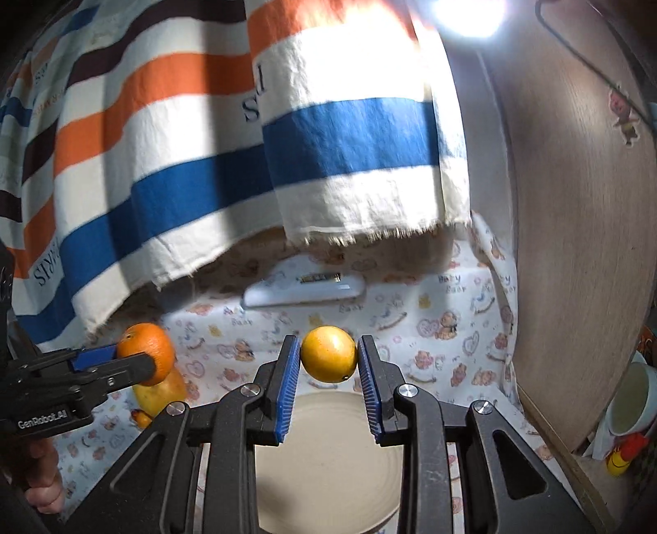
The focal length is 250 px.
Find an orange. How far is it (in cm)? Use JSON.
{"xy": [160, 342], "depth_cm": 14.6}
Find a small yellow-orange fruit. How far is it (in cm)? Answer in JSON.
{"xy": [328, 354], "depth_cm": 11.1}
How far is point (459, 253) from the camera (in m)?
0.33
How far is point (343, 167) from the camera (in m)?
0.18
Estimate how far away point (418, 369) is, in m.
0.29
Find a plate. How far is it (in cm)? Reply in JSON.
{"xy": [324, 472], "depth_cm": 19.9}
